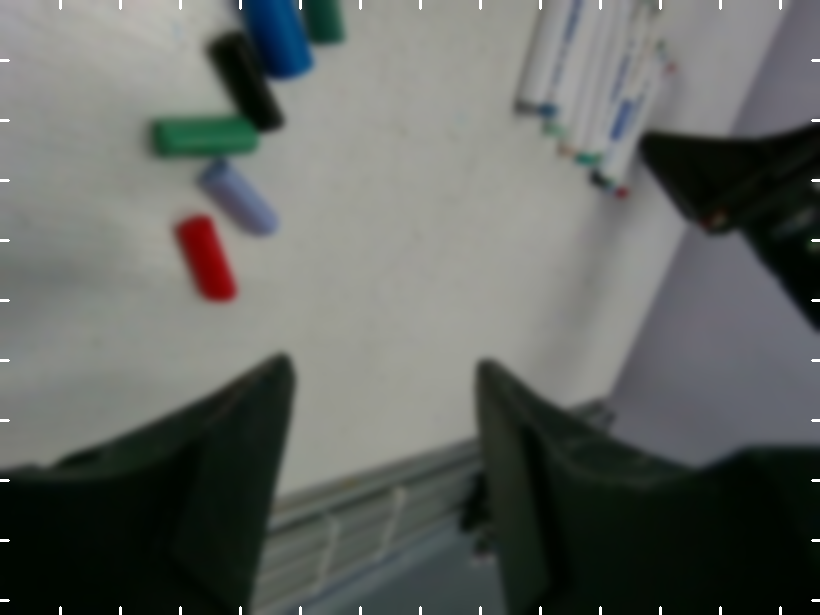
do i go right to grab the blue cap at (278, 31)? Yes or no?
No.
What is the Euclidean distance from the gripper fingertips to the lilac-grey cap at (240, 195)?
8.0 centimetres.
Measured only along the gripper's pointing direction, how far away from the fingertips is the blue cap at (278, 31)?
8.7 centimetres.
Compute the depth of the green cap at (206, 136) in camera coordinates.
15.9 centimetres.
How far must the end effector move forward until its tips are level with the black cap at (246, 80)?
7.8 centimetres.
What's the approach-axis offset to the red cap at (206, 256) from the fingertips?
4.5 centimetres.
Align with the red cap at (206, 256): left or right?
Left.
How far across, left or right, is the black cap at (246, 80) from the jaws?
4.5 centimetres to the left.
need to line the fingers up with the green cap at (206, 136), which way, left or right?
Left.
